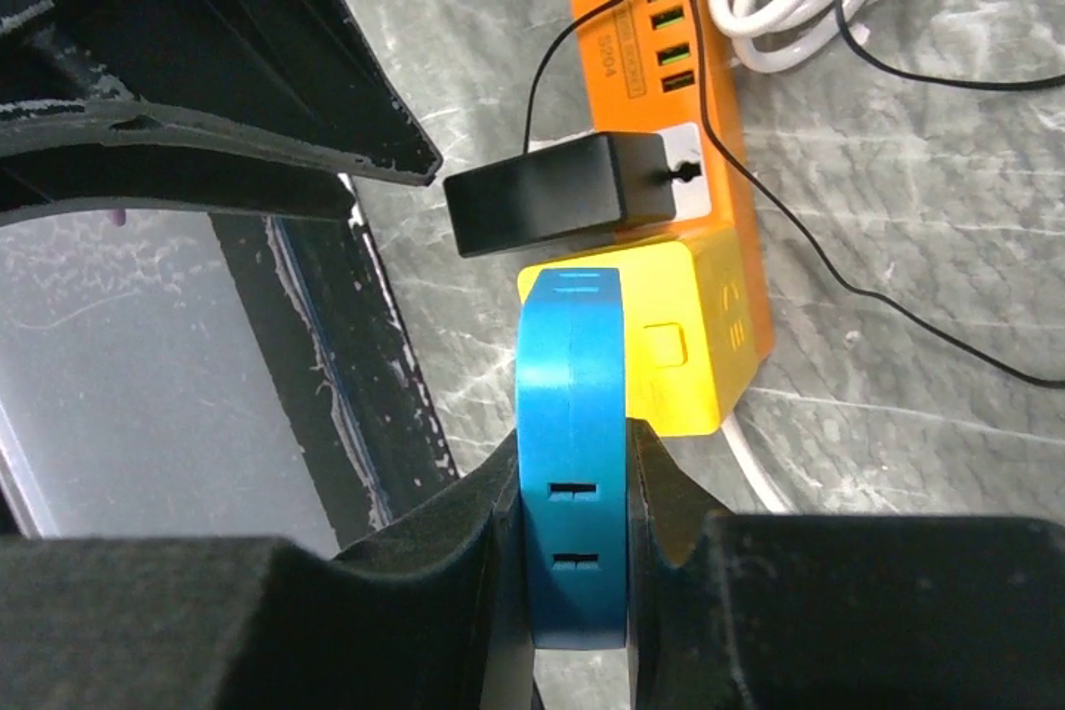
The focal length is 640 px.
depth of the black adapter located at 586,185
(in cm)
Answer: ~21 centimetres
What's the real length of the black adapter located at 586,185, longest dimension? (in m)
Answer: ~0.08 metres
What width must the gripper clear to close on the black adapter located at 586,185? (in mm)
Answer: ~29 millimetres
